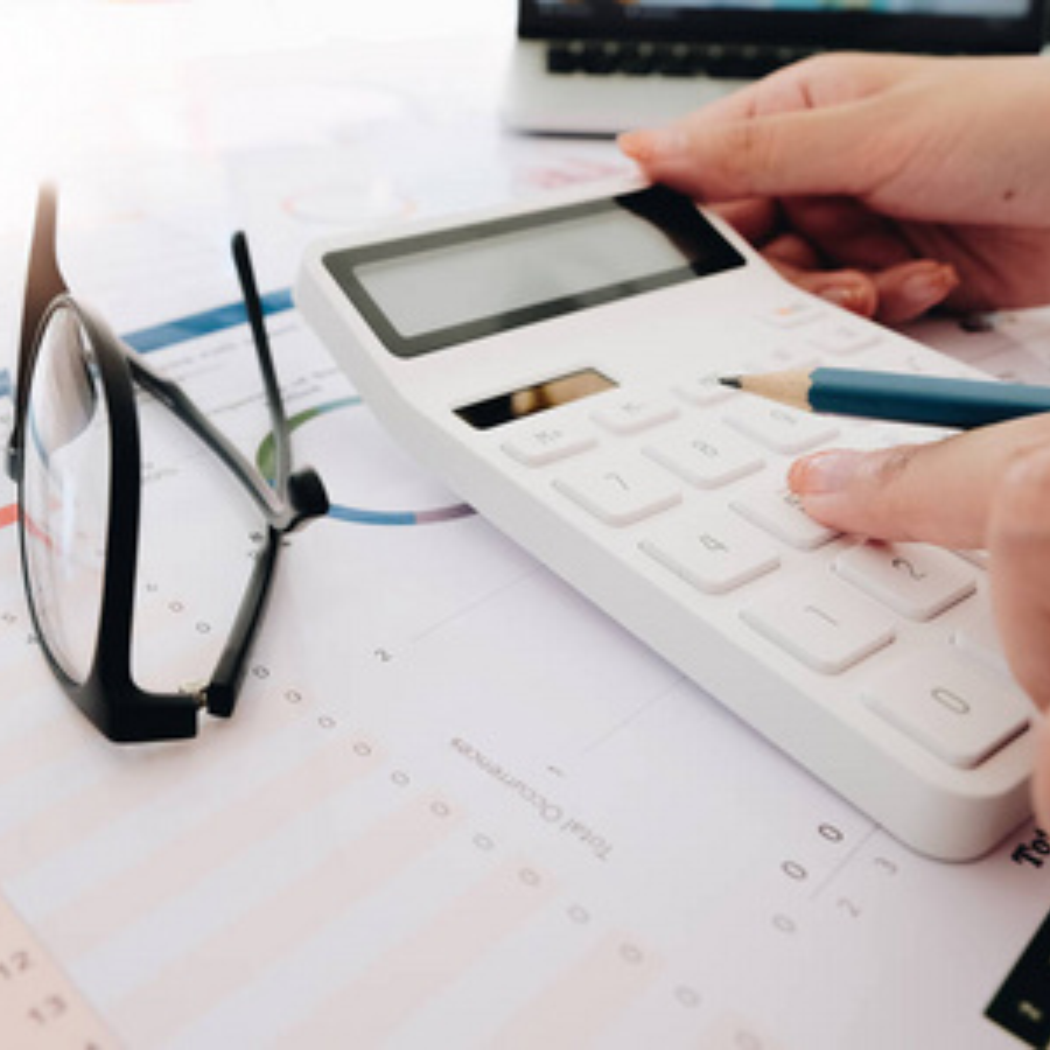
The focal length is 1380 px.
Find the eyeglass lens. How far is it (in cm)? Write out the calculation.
Location: (64, 491)
Edge pixels: (64, 309), (75, 680)
Apparent span = √((75 - 64)² + (680 - 309)²) = 371 px
Actual span ≈ 6.1 cm
Depth = focal length × actual span / apparent span = 1380 × 6.1 / 371 = 22.7 cm
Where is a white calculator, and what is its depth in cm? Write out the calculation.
Location: (691, 481)
Edge pixels: (390, 229), (1027, 803)
Apparent span = √((1027 - 390)² + (803 - 229)²) = 857 px
Actual span ≈ 15.8 cm
Depth = focal length × actual span / apparent span = 1380 × 15.8 / 857 = 25.4 cm
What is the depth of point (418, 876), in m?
0.20
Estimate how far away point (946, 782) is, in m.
0.20
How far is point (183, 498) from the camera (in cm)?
27.2
